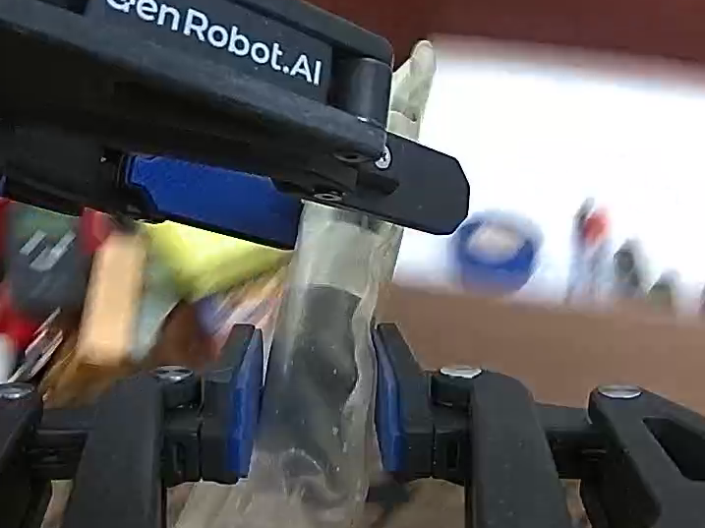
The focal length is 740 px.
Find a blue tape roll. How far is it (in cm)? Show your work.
Location: (496, 249)
Edge pixels: (452, 246), (538, 259)
Apparent size = sqrt((538 - 452)^2 + (259 - 246)^2) = 87 px
Physical size ≈ 5.7 cm
Depth = focal length * physical size / apparent size = 740 * 5.7 / 87 = 48.5 cm
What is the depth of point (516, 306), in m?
0.268
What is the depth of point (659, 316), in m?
0.256
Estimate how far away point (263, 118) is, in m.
0.098
